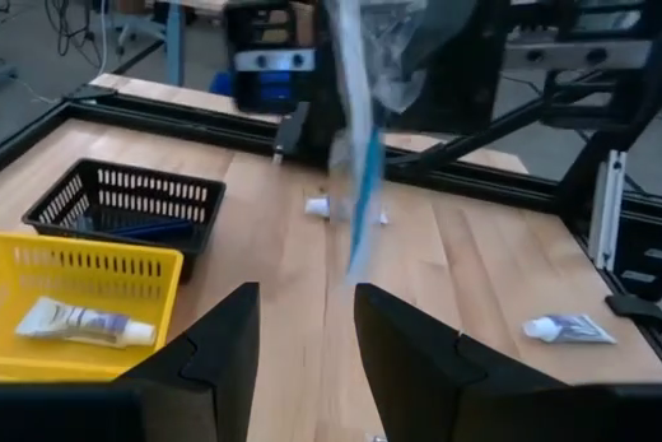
**For the TCP to reach the tube, what translation is needed in the TCP frame?**
left 15.0 cm, down 11.4 cm and forward 16.9 cm

